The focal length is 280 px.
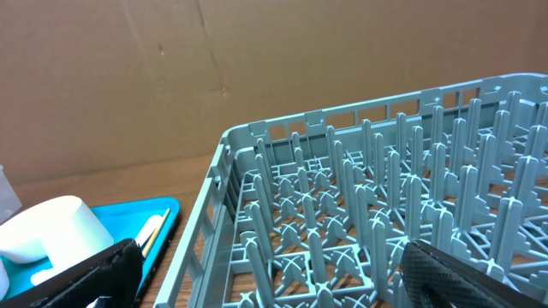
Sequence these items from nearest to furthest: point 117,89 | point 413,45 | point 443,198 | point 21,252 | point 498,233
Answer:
1. point 498,233
2. point 443,198
3. point 21,252
4. point 413,45
5. point 117,89

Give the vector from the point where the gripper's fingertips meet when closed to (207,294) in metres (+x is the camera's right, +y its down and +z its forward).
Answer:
(-0.056, 0.091, 0.150)

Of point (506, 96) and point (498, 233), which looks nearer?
point (498, 233)

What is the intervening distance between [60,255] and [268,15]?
1.633 ft

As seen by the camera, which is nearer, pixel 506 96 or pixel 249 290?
pixel 249 290

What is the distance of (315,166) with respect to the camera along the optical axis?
469mm

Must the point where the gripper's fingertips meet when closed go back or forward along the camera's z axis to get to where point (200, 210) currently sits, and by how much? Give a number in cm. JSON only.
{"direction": "forward", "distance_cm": 18.1}

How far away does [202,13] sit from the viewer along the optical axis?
0.53m

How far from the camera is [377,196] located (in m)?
0.37

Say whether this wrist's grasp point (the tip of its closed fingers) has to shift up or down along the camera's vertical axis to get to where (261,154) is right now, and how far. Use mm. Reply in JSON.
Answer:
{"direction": "up", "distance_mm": 32}

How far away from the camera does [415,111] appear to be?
480mm

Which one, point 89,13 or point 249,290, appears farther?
point 89,13

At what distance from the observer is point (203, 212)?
279 millimetres

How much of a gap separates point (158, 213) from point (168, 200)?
25mm

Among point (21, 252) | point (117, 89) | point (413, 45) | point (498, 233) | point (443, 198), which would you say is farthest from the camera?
point (117, 89)

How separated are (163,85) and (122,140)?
0.590ft

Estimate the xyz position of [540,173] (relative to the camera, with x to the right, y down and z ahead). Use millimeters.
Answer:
(326, 25, 333)

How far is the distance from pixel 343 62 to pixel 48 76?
2.073 ft

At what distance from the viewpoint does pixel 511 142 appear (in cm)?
39.7

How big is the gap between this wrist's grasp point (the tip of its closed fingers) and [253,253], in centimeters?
15.7

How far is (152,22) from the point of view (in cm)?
53.9

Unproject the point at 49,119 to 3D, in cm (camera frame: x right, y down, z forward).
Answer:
(-52.2, -7.8, 64.7)

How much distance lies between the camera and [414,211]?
0.924ft

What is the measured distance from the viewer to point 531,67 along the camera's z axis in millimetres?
531

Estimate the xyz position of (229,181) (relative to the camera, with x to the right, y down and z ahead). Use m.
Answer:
(-0.060, 0.042, 0.398)

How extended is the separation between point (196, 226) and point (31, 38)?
60.7 cm

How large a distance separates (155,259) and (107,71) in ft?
1.44
